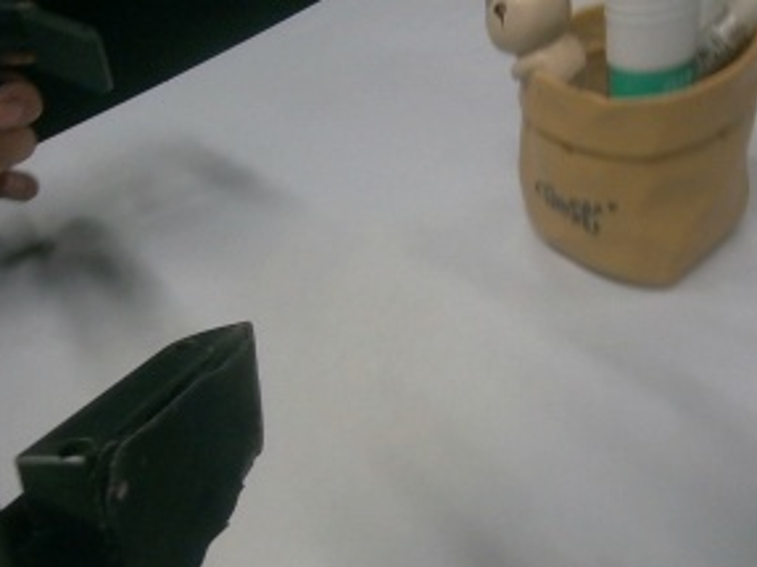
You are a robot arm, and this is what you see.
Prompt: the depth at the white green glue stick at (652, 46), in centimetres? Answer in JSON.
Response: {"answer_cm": 16.3}

